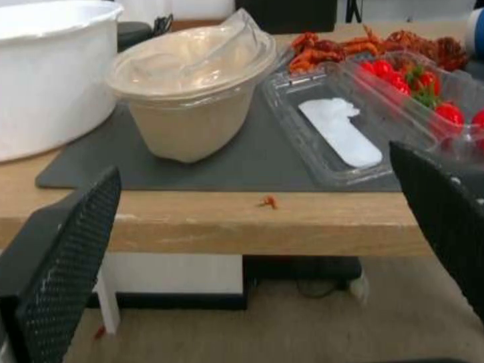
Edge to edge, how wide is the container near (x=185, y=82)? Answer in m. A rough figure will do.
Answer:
0.16
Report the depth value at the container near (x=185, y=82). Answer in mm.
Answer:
236
